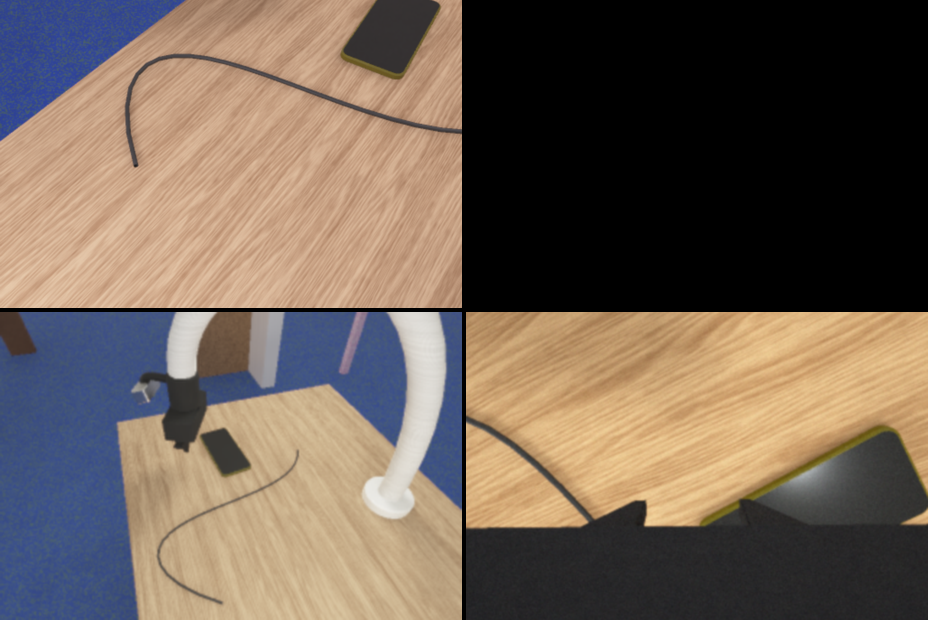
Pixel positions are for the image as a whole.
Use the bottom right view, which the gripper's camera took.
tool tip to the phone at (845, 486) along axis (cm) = 7.0
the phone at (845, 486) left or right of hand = right
